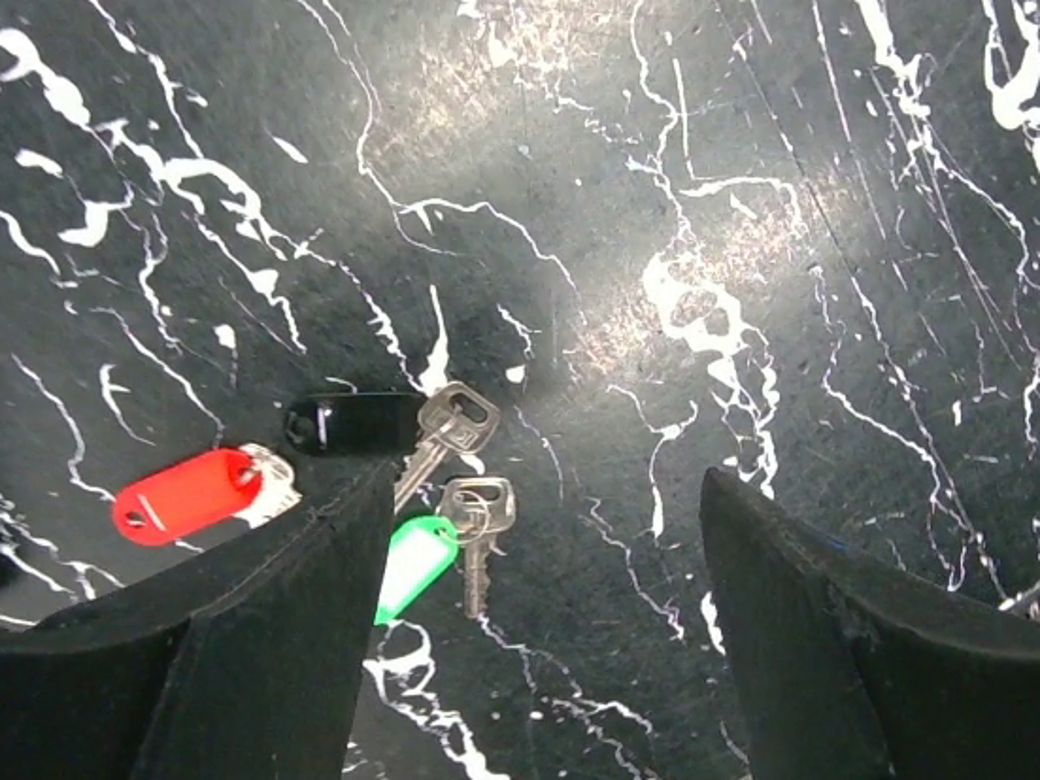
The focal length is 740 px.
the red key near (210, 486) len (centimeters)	4.8
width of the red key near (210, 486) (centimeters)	2.1
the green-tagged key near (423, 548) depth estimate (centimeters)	25.0
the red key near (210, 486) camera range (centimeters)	23.3
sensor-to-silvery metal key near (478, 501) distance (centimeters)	25.2
